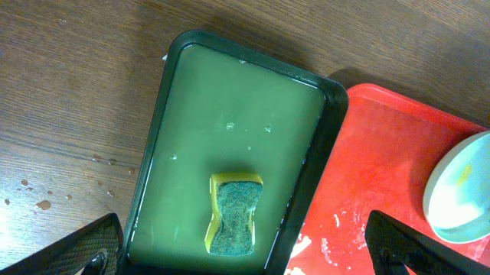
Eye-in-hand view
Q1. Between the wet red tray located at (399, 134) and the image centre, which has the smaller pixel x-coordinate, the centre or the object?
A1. the centre

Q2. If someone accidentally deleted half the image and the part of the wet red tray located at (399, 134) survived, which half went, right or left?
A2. left

